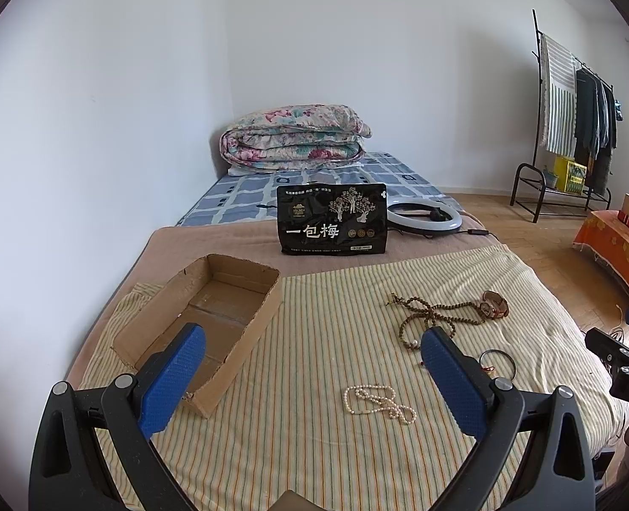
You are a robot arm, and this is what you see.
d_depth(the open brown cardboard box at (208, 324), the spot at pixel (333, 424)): 13.2cm.
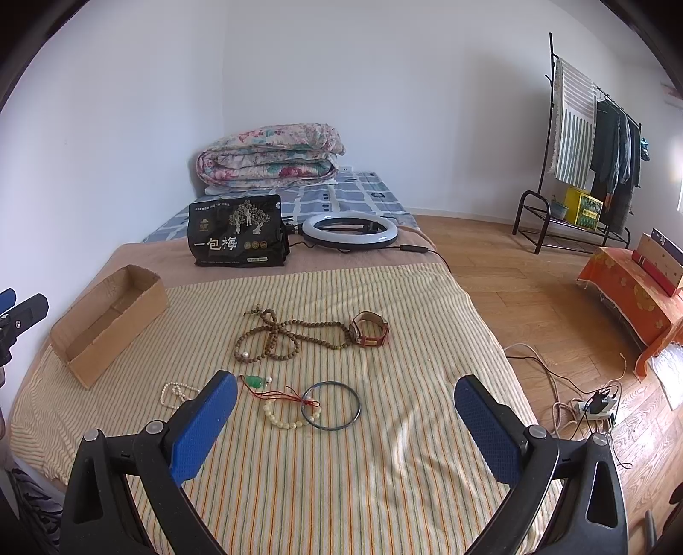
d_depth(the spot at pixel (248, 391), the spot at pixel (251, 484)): 9.8cm.
